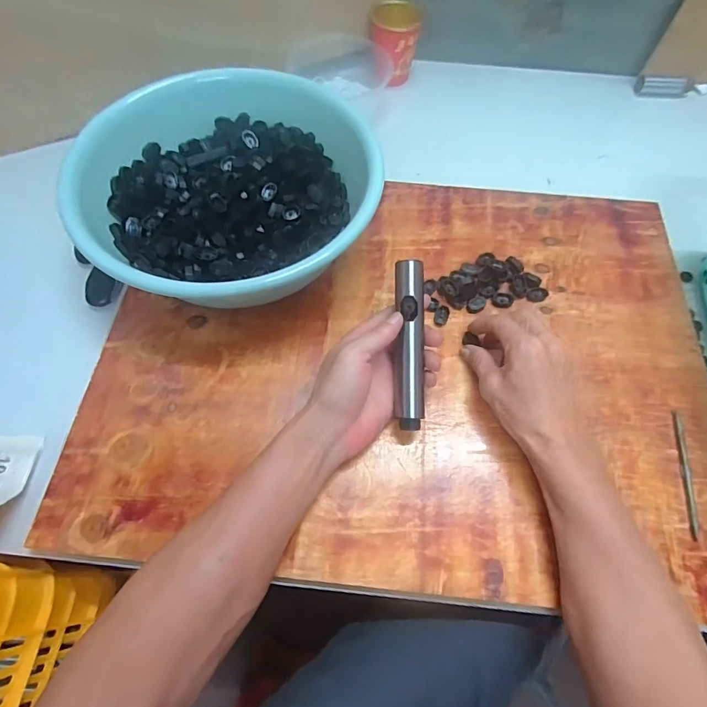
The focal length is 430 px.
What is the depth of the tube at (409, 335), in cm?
38.8
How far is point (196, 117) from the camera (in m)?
0.41
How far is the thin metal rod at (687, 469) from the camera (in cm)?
38.7
